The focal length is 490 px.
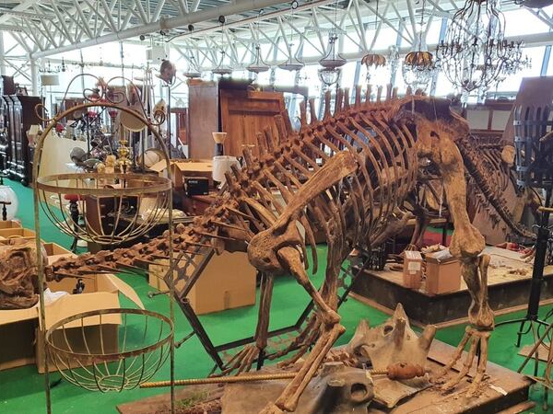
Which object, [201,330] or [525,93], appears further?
[525,93]

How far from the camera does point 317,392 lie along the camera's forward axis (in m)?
2.52

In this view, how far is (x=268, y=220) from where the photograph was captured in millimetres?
2428

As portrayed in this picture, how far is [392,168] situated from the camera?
2953 millimetres

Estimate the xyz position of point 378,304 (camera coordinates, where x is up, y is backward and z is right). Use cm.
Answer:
(-95, -481, 99)

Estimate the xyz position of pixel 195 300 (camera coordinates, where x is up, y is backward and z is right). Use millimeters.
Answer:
(-845, -4457, -729)

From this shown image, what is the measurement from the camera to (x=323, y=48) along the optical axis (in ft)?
45.0

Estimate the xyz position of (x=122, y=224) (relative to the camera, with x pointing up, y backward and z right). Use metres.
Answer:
(-0.20, -5.60, -1.75)

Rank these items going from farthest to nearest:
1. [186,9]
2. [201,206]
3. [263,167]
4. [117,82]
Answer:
[117,82]
[186,9]
[201,206]
[263,167]

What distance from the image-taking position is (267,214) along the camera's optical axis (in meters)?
2.45

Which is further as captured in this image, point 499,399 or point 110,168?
point 110,168

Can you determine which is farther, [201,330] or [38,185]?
[201,330]

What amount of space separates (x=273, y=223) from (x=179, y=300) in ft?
2.59

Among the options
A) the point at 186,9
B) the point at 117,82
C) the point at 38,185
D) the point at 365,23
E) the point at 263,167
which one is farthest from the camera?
the point at 117,82

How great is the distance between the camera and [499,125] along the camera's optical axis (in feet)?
25.9

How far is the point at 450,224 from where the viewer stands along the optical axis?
26.6 feet

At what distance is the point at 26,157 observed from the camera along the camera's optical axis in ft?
36.1

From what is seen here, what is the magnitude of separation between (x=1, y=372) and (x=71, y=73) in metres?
20.8

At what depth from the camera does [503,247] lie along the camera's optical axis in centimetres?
620

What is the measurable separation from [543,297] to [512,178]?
4.28 feet

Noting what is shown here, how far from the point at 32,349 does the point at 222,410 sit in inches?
71.4

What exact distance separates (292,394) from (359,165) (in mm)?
1236

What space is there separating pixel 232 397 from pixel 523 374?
189cm
